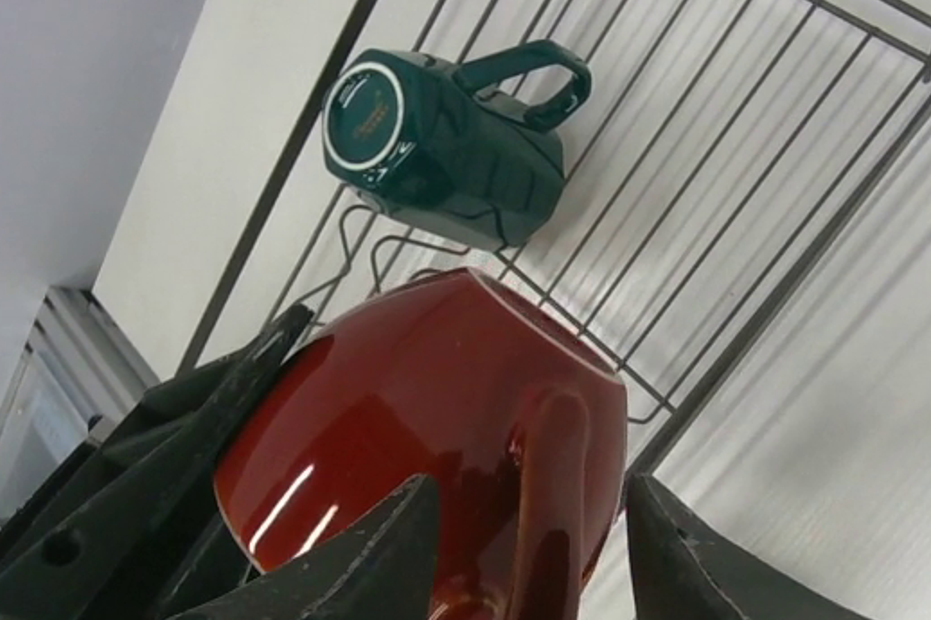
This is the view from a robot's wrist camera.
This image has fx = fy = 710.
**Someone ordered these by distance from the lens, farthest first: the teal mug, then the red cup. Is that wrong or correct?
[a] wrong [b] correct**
b

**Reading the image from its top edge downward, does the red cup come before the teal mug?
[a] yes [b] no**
b

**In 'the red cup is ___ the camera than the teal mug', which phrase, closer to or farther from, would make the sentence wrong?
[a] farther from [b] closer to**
a

